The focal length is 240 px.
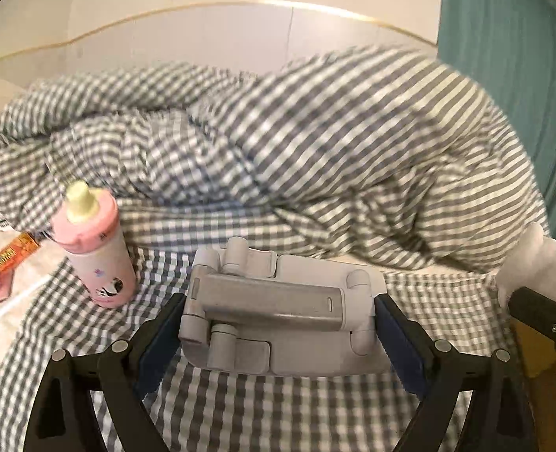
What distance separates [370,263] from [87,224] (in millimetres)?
387

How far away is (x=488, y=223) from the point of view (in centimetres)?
27.2

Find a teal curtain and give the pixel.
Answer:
(526, 98)

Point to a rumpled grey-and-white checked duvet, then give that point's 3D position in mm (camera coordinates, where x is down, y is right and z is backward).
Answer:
(329,150), at (-86, 58, -261)

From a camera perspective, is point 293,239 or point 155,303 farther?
point 293,239

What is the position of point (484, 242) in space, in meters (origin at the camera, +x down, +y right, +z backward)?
(0.024, 0.332, -0.284)

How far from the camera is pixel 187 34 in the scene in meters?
0.814

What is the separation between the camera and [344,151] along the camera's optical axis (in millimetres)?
261

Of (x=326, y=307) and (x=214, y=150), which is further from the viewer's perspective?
(x=214, y=150)

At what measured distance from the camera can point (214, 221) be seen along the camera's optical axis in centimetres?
32.2

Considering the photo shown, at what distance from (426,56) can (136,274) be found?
531 mm

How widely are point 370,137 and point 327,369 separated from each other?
245mm

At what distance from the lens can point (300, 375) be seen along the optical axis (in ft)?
0.309

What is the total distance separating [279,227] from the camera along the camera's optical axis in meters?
0.335

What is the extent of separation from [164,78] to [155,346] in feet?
1.309

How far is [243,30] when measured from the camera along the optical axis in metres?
0.819

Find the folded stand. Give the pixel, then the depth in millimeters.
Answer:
(278,307), 99 millimeters

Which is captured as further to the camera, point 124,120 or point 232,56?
point 232,56

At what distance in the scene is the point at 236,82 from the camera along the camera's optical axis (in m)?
0.413

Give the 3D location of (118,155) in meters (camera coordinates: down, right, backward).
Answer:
(-0.099, -0.222, -0.275)
